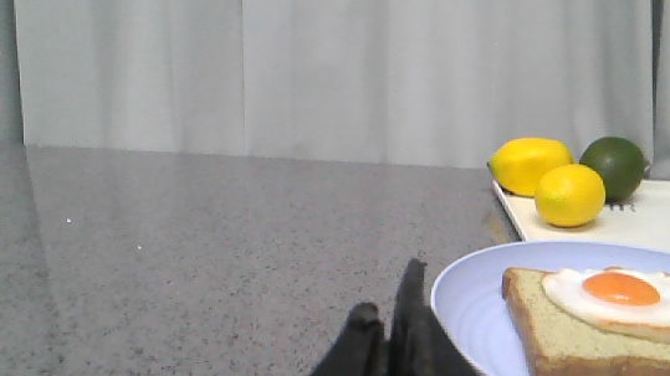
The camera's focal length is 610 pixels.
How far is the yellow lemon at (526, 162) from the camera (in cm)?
63.7
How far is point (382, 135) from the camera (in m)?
0.79
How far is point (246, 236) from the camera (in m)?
0.51
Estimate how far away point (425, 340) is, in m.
0.10
